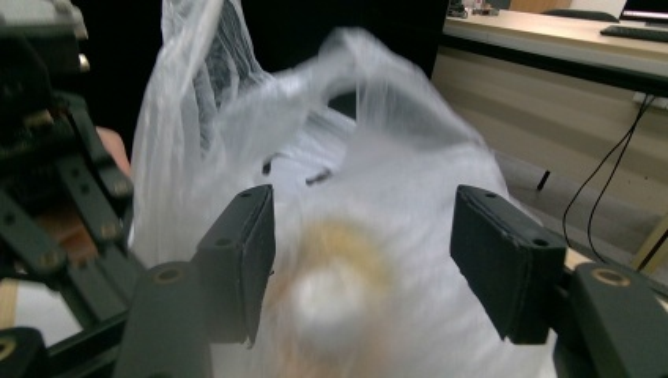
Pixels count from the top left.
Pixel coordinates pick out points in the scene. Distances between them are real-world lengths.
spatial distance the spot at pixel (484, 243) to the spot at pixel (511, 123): 157cm
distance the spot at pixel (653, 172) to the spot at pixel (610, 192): 14cm
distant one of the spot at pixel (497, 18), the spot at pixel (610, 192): The spot at pixel (497, 18)
